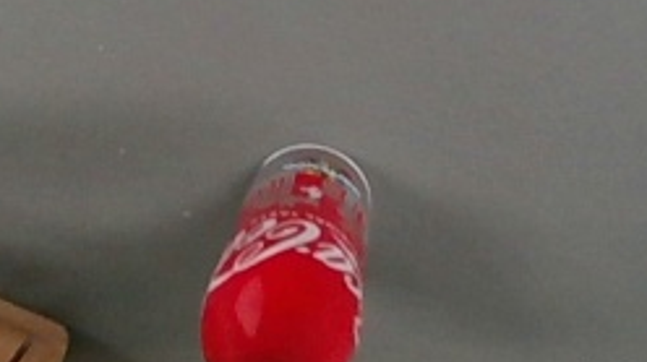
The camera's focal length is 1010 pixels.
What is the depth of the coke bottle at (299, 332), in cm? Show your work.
True span: about 4.9 cm
Edge pixels: (201, 326), (357, 337)
Span in the image = sqrt((357 - 201)^2 + (337 - 326)^2) = 156 px
Distance = focal length * true span / span in the image = 1010 * 4.9 / 156 = 31.7 cm
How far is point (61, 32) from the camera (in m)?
0.41
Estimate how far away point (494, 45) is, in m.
0.41
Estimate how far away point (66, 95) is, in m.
0.42
